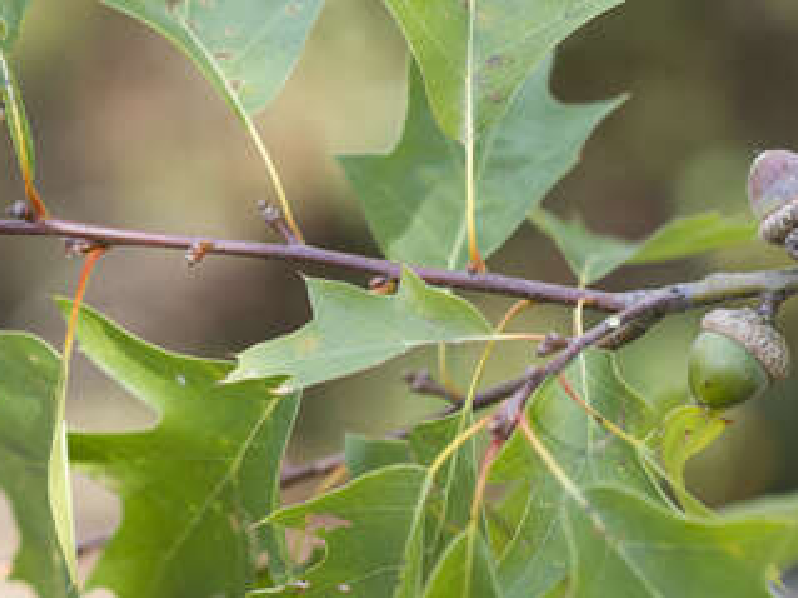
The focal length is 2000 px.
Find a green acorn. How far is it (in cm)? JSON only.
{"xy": [736, 359], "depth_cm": 31.1}
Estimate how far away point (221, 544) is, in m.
0.339
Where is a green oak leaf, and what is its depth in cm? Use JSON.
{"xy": [38, 501], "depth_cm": 36.2}
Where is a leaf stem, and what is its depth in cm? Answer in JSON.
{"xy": [78, 299], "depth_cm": 32.4}
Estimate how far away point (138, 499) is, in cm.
34.4
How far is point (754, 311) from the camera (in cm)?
31.5
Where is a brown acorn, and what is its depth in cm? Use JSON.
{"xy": [794, 201], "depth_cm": 30.9}
